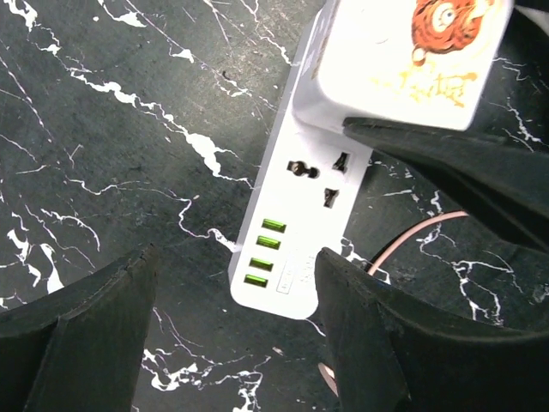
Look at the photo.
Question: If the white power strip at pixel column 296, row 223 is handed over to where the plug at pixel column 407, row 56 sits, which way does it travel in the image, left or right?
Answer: right

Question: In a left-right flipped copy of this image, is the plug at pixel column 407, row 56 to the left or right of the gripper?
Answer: left

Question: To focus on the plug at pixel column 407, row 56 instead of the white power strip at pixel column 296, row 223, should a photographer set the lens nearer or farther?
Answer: nearer

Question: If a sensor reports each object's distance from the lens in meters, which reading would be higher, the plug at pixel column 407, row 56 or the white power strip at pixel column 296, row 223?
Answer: the white power strip

